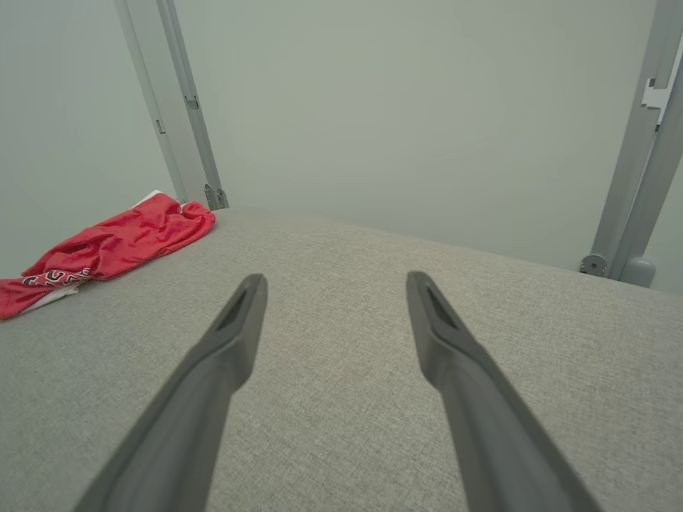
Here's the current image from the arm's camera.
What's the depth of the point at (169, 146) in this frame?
Close to 88 cm.
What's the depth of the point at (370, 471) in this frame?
Close to 18 cm.
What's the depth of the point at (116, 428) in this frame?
Close to 22 cm.
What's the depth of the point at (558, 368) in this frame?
Close to 23 cm.
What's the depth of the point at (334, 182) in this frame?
Close to 74 cm.
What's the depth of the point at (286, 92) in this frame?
Close to 70 cm.
